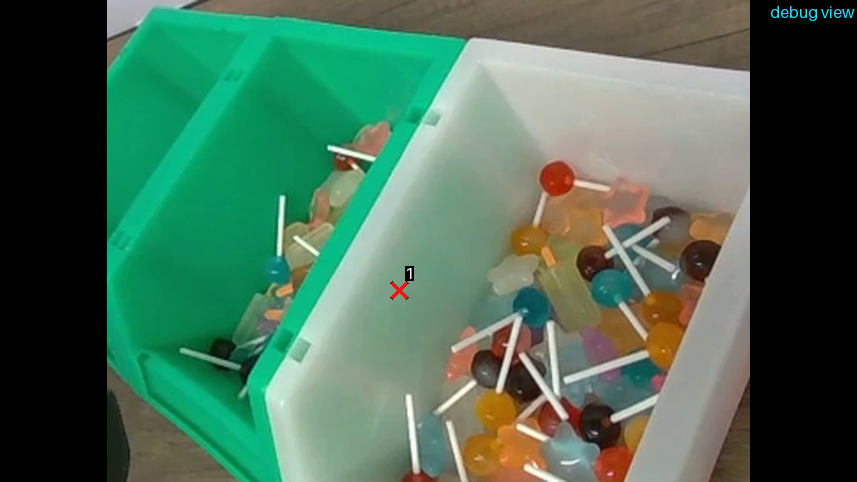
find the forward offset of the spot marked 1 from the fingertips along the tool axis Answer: 12.6 cm
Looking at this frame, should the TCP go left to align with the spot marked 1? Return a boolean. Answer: true
